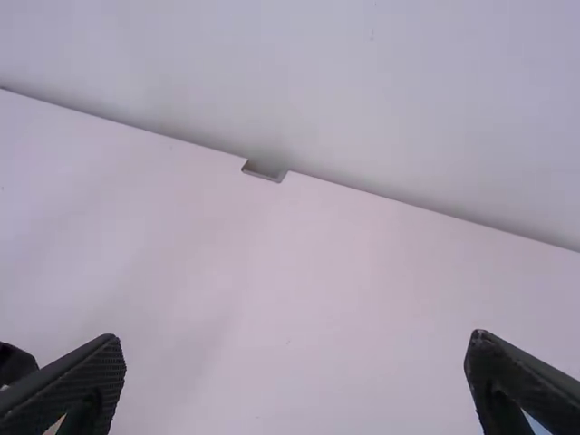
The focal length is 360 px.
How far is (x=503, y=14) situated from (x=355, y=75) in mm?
150

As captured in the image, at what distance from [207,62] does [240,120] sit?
0.090 metres

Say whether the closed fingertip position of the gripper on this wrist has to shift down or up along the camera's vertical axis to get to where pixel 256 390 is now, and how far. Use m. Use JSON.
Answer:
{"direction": "down", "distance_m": 0.121}

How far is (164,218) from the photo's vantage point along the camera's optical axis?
459 mm

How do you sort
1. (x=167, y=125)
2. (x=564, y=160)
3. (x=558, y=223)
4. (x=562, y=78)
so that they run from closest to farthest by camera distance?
1. (x=562, y=78)
2. (x=564, y=160)
3. (x=558, y=223)
4. (x=167, y=125)

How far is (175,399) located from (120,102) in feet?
1.588

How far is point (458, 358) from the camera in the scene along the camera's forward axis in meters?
0.352

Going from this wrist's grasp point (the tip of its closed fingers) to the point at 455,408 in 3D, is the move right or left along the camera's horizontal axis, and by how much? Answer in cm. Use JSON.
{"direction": "right", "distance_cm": 15.0}

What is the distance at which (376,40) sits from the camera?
373 millimetres

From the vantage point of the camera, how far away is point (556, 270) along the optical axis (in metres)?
0.424

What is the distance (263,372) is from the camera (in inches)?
13.32

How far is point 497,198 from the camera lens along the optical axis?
457 millimetres

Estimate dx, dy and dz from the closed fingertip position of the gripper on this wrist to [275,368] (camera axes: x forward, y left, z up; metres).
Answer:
(0.246, 0.016, -0.106)

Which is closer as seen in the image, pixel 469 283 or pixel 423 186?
pixel 469 283

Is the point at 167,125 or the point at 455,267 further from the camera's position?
the point at 167,125

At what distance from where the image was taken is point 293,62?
16.80 inches

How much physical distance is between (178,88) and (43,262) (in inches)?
11.63

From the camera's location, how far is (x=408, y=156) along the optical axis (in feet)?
1.513

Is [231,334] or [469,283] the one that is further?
[469,283]

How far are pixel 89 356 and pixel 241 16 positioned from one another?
425 millimetres

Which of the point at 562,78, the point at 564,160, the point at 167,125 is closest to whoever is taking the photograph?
the point at 562,78

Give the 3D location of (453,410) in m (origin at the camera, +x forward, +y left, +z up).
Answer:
(0.320, -0.148, -0.172)

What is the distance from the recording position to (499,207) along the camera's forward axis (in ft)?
1.522

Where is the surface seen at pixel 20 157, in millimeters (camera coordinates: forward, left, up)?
(529, 408, 97)

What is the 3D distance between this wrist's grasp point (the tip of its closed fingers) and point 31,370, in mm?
252

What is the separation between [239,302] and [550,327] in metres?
0.334

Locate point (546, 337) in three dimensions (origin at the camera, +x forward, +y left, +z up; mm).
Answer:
(369, -267, -121)
